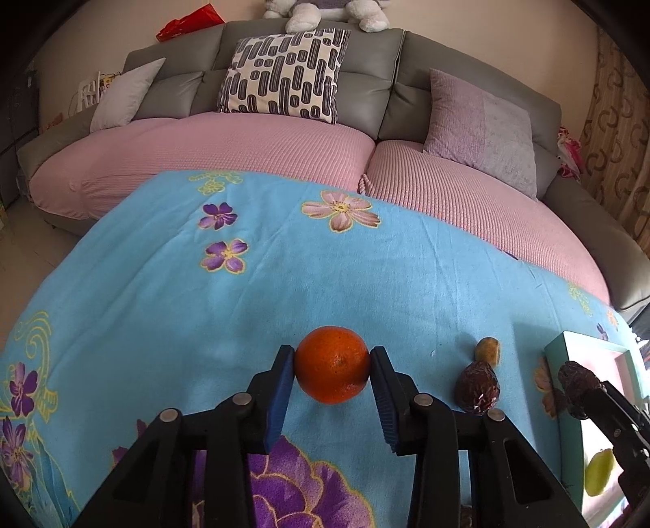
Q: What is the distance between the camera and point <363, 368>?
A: about 11.2 cm
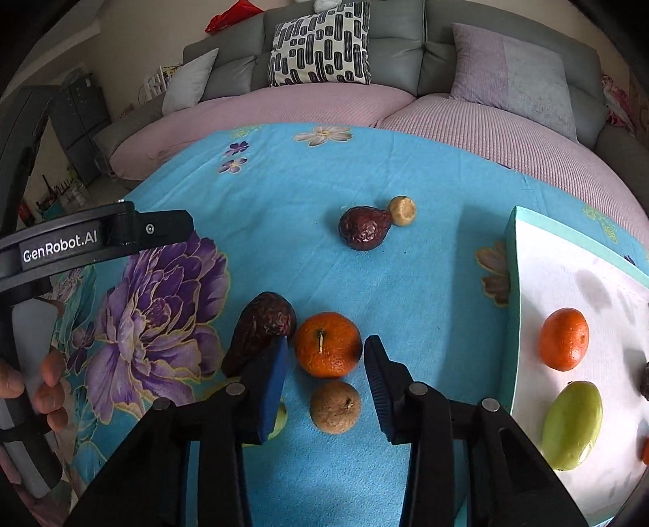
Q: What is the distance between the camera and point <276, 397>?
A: about 8.5 cm
